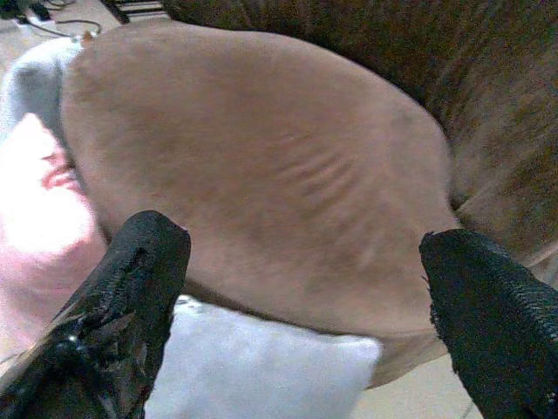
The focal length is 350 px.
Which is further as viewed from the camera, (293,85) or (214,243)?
(293,85)

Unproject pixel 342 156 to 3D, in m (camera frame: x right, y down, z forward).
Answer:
(0.076, -0.059, 0.422)

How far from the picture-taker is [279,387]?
29.1 centimetres

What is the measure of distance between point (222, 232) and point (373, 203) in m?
0.17

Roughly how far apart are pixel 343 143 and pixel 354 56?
0.31 meters

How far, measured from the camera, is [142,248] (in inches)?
2.97

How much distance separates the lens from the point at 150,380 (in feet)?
0.24

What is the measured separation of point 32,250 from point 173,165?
0.16 metres

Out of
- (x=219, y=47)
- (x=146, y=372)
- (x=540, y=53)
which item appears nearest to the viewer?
(x=146, y=372)

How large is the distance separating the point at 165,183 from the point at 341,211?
0.614ft

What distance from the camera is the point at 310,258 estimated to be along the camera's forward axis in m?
0.34

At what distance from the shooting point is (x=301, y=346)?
0.31 meters

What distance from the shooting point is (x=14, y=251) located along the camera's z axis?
371 mm

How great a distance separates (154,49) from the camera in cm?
53.8

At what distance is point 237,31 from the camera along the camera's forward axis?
68.8 centimetres

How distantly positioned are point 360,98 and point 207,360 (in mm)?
425

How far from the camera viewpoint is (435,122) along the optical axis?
55.0 centimetres

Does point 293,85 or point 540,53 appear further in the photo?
point 293,85

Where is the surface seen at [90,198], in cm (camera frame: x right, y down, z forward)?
(-21.6, -0.9, 40.8)

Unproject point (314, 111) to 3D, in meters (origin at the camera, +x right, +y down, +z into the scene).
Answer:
(0.048, -0.127, 0.476)

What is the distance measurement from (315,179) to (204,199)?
121 mm

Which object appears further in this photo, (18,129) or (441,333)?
(18,129)

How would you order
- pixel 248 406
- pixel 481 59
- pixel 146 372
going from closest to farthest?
pixel 146 372 < pixel 248 406 < pixel 481 59
